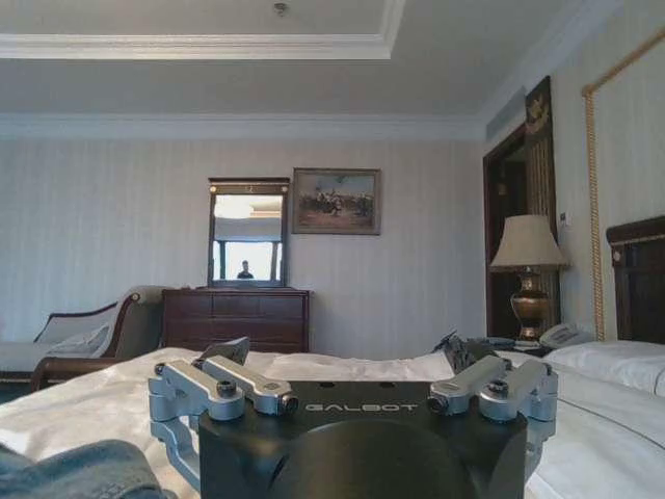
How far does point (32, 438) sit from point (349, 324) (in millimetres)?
3111

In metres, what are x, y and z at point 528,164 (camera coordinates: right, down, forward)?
(1.441, -0.632, 2.903)

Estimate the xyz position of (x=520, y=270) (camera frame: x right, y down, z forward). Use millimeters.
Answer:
(1147, 108, 2415)

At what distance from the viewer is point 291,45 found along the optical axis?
9.444 feet

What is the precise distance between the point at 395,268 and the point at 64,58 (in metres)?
3.07

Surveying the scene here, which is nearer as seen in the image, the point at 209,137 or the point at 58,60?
the point at 58,60

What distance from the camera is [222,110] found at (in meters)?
3.75

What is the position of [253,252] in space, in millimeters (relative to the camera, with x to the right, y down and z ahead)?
(-685, -5, 3745)

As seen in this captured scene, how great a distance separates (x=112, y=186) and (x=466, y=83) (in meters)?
3.29

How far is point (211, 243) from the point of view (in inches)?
147.22

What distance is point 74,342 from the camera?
307.8 cm

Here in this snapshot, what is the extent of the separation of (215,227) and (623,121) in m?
3.09

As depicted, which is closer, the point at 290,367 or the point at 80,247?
the point at 290,367

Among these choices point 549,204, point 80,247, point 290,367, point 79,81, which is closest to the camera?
point 290,367

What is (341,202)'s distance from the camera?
12.505ft

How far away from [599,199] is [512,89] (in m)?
1.43

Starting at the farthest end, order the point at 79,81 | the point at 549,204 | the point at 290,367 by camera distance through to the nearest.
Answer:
the point at 79,81 > the point at 549,204 > the point at 290,367

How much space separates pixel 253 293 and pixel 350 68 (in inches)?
74.48

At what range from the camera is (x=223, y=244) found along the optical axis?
3745 millimetres

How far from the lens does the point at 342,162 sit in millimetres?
3848

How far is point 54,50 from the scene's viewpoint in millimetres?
2879

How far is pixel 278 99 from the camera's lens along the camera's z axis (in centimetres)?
353.3

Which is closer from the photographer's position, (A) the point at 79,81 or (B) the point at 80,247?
(A) the point at 79,81
